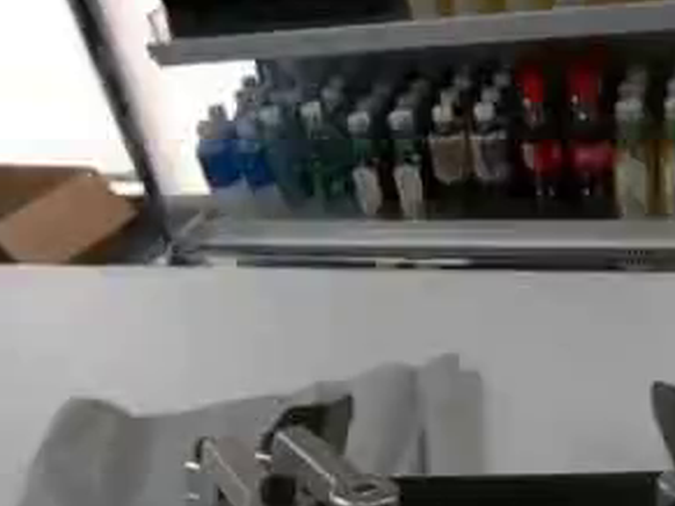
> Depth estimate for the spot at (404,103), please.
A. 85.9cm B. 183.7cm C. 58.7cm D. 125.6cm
D. 125.6cm
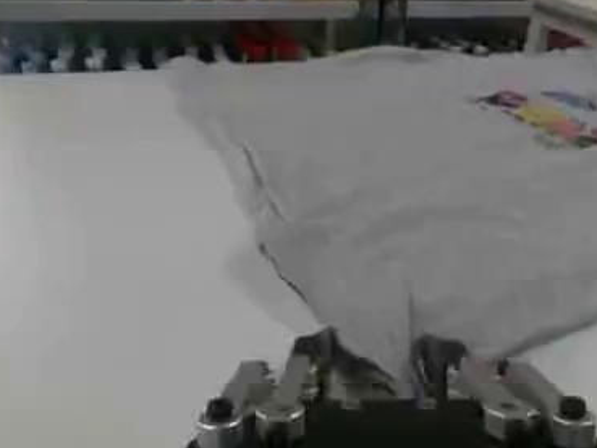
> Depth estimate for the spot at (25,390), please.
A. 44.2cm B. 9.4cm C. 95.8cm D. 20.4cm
D. 20.4cm
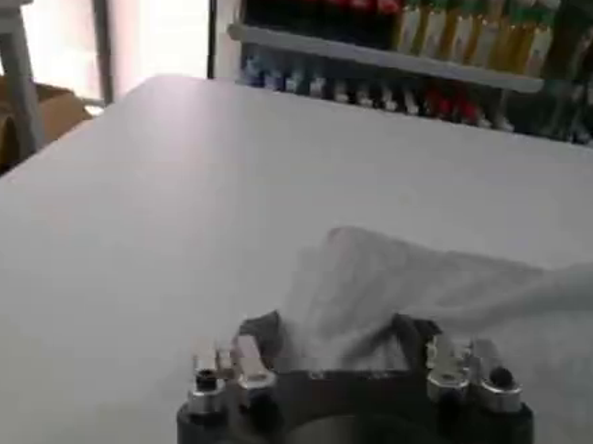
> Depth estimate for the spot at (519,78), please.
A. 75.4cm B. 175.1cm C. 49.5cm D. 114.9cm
D. 114.9cm
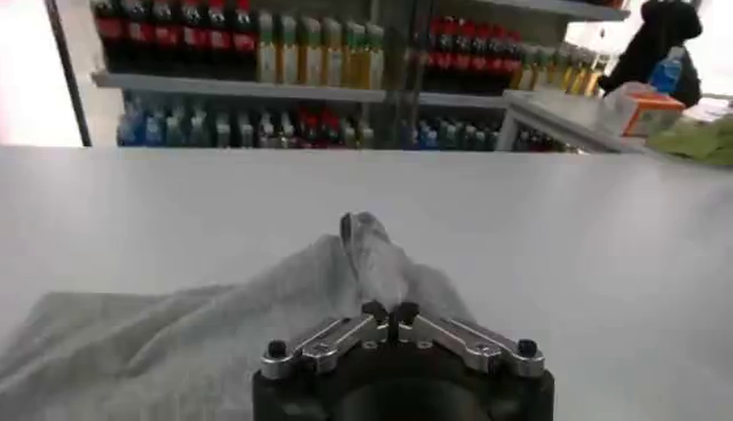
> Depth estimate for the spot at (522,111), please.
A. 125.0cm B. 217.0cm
A. 125.0cm
